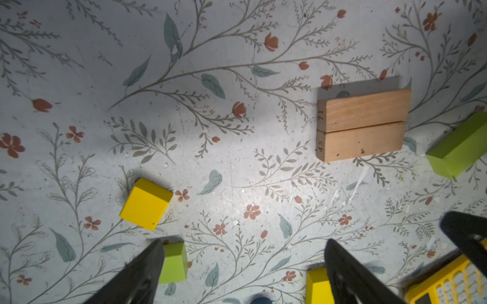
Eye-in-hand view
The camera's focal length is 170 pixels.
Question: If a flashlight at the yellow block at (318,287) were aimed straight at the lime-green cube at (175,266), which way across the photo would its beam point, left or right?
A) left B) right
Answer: A

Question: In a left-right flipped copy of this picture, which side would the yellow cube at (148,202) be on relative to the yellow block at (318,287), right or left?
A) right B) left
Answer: A

